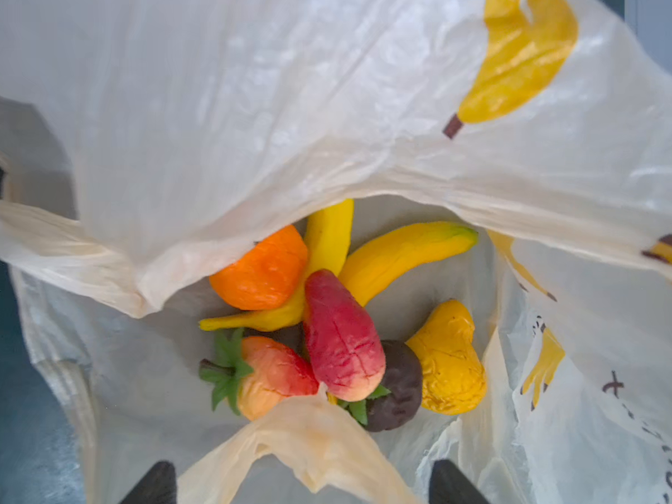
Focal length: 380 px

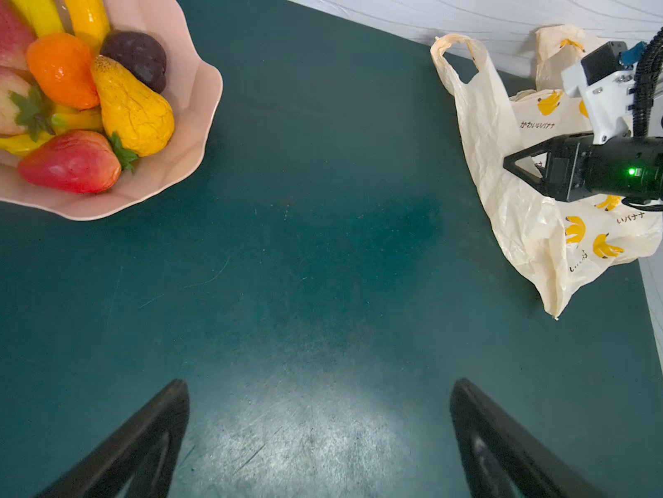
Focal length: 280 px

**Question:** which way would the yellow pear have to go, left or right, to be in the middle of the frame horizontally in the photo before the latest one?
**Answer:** left

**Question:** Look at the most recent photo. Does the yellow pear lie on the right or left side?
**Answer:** left

